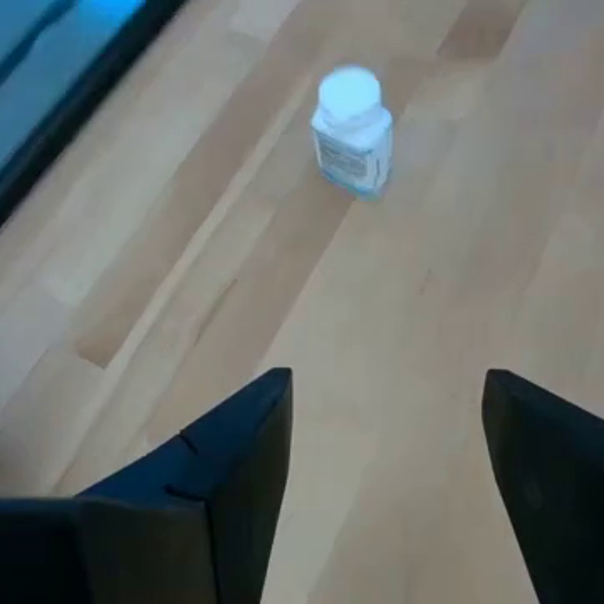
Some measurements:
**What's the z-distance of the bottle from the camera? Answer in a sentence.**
The bottle sits about 34 cm away.

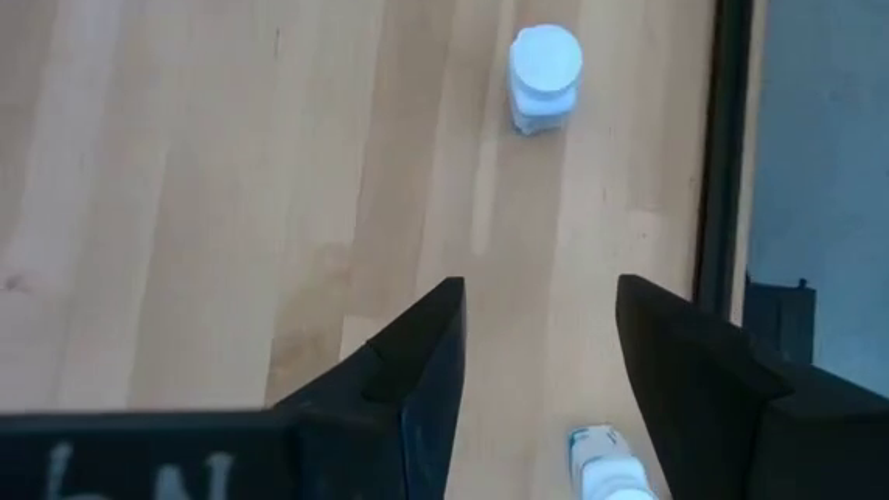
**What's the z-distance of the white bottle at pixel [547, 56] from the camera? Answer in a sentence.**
The white bottle at pixel [547, 56] sits about 28 cm away.

